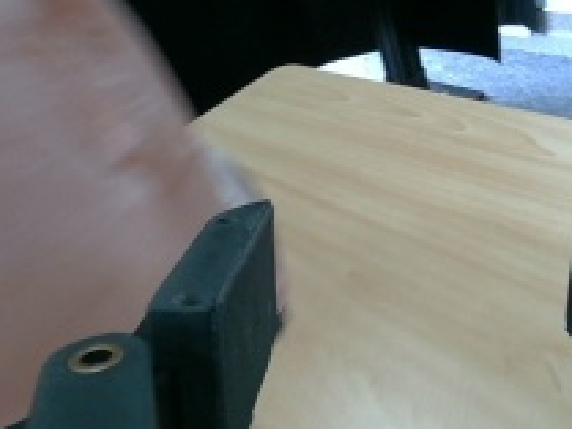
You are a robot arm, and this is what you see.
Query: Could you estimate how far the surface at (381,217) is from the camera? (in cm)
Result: 42.7 centimetres or so.
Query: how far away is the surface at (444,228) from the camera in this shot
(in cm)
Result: That's 39.5 centimetres.
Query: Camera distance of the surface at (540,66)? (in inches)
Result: Somewhere near 66.1 inches.
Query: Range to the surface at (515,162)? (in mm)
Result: Maybe 421 millimetres.
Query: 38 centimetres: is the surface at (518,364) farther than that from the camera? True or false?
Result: false
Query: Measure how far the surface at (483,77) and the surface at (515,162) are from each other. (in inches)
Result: Just about 56.7 inches.
